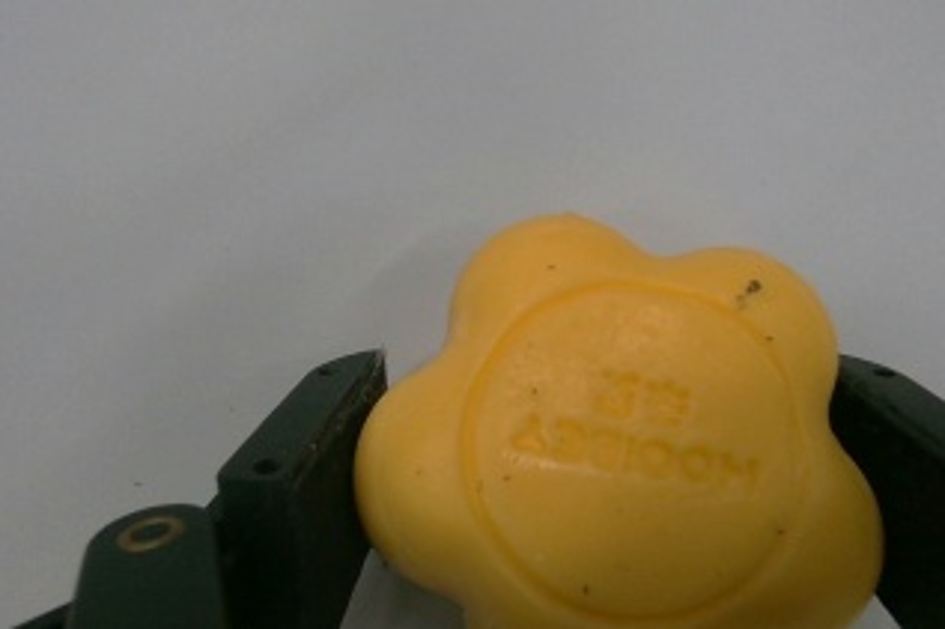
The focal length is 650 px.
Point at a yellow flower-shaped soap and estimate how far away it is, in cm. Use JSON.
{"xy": [621, 472], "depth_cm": 6.3}
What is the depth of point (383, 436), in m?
0.068
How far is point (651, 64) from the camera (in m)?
0.128
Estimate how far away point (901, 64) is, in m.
0.130
